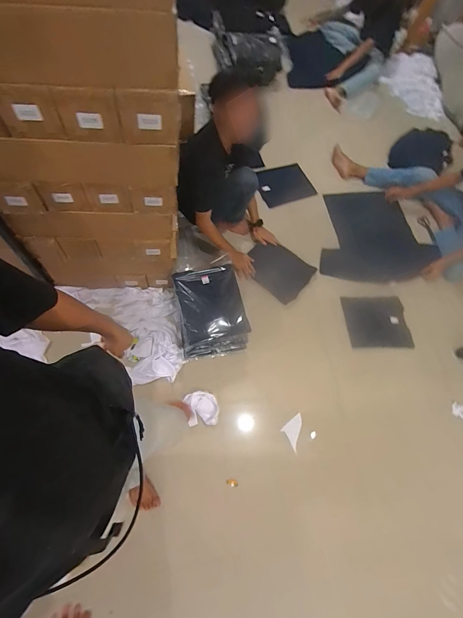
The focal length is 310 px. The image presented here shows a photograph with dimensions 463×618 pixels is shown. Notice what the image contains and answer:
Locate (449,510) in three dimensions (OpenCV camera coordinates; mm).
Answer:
(943, 883, 1408)

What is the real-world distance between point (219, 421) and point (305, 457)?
42.6cm

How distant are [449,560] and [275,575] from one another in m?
0.739

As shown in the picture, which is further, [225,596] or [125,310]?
[125,310]

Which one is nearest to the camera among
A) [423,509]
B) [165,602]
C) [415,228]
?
[165,602]

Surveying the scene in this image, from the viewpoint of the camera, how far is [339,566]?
1322 millimetres

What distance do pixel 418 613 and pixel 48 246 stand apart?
7.009ft

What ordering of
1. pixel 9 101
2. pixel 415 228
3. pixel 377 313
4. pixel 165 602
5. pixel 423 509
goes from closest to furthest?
pixel 9 101 → pixel 165 602 → pixel 423 509 → pixel 377 313 → pixel 415 228

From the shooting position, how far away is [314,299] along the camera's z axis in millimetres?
1782

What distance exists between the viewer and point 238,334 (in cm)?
143.6

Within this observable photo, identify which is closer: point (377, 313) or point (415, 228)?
point (377, 313)

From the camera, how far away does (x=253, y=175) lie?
1459mm

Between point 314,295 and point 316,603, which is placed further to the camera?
point 314,295

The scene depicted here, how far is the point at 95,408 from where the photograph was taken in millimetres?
433

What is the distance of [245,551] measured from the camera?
128.5cm

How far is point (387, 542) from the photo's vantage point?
137.2 cm

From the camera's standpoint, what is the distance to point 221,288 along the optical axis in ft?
4.785

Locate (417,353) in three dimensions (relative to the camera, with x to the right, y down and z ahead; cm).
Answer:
(96.7, 23.3, 169.5)

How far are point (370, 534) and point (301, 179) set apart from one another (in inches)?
76.89

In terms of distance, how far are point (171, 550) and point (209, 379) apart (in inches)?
28.16

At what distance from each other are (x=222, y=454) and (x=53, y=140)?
53.56 inches

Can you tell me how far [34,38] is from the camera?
61.9 cm

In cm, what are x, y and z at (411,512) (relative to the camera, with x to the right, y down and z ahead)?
(77.9, 88.8, 139.4)
